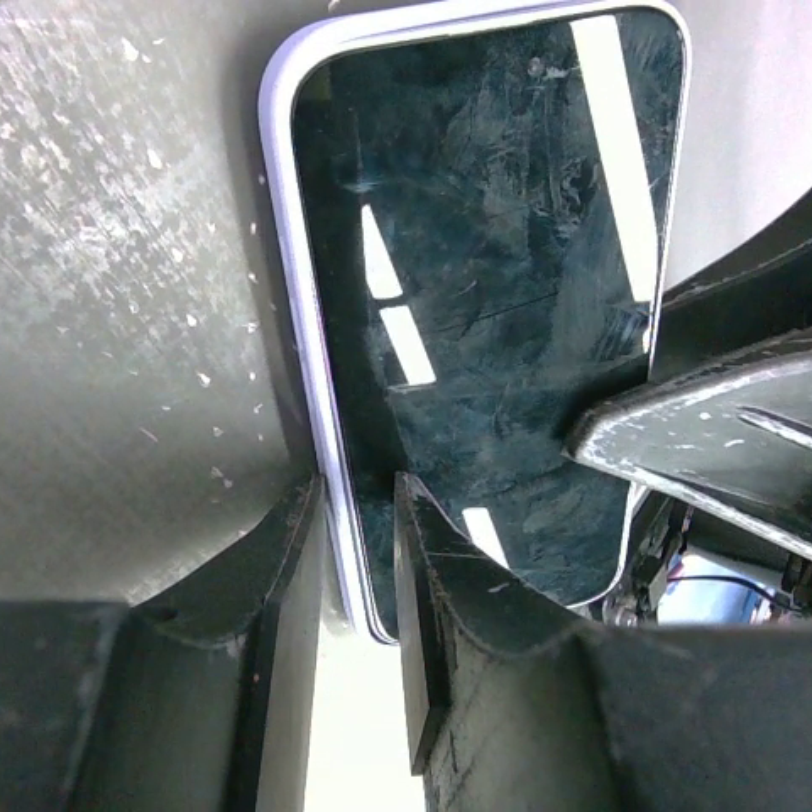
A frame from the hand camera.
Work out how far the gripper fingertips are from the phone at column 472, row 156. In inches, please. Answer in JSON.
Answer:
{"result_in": 3}
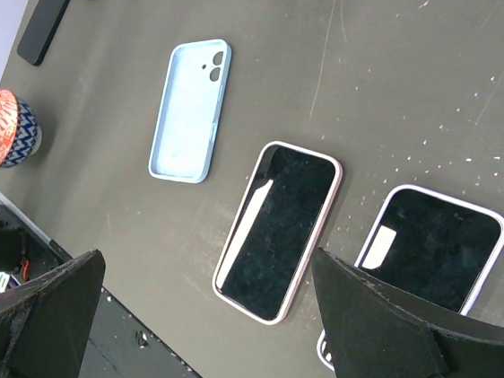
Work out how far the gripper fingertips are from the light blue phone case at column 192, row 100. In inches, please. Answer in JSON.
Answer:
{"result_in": 11}
